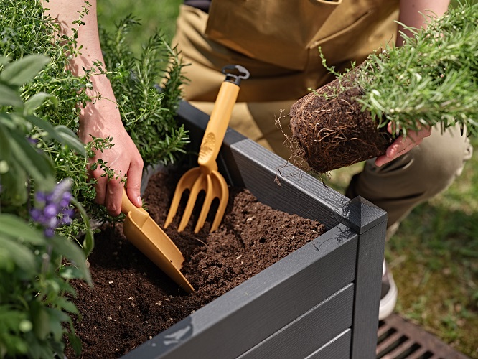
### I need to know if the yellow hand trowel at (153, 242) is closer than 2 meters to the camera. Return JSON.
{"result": true}

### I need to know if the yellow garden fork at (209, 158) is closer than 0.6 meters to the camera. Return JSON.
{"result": false}

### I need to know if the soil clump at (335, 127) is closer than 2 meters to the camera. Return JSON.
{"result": true}

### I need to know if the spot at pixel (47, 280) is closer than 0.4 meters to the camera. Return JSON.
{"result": false}

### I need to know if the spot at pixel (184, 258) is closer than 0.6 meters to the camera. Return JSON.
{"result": false}

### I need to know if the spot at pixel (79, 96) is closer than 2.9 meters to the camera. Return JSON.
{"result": true}

